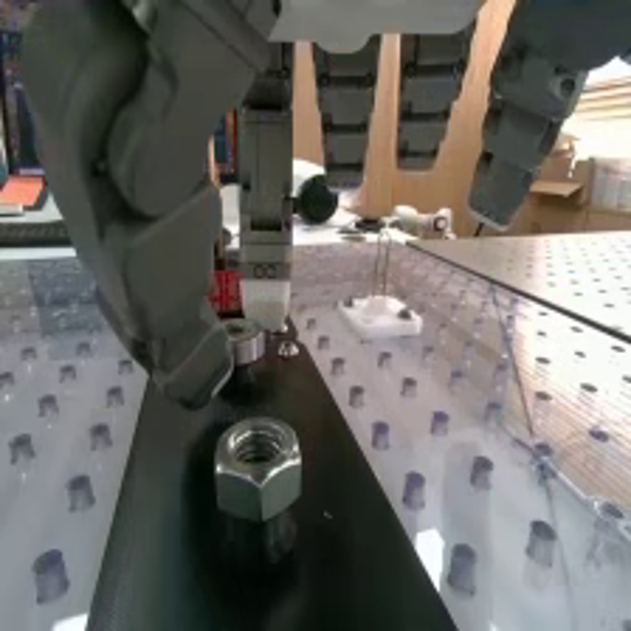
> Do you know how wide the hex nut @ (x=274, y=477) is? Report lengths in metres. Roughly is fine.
0.02m wide.
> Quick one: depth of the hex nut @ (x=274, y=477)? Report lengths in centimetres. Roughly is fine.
Estimated at 8cm.
